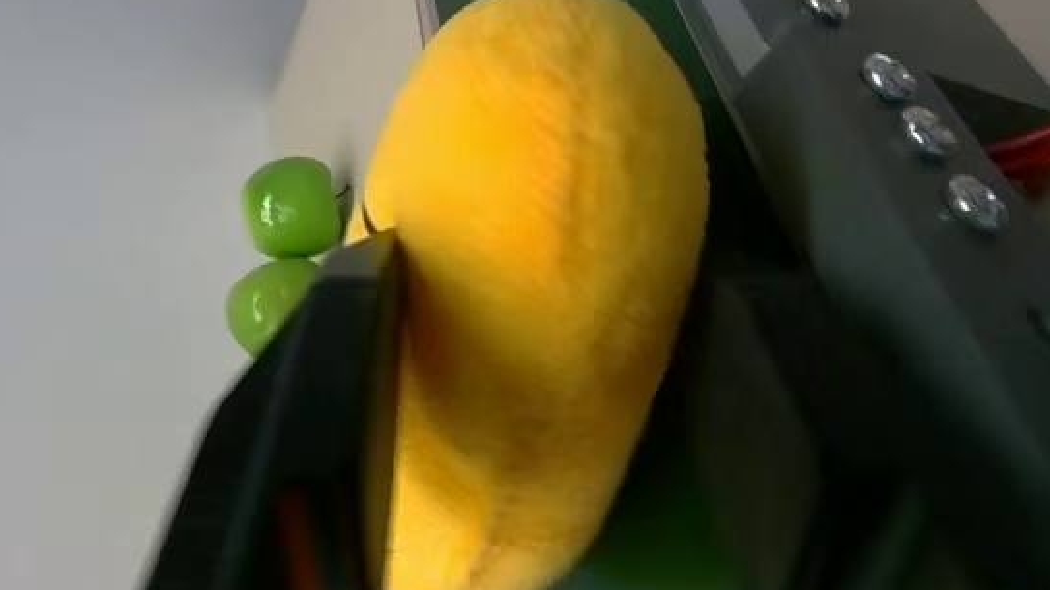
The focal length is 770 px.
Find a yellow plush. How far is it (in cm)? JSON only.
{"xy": [536, 177], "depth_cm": 8.2}
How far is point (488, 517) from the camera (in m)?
0.092
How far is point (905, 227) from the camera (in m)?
0.080
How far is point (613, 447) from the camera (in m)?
0.088
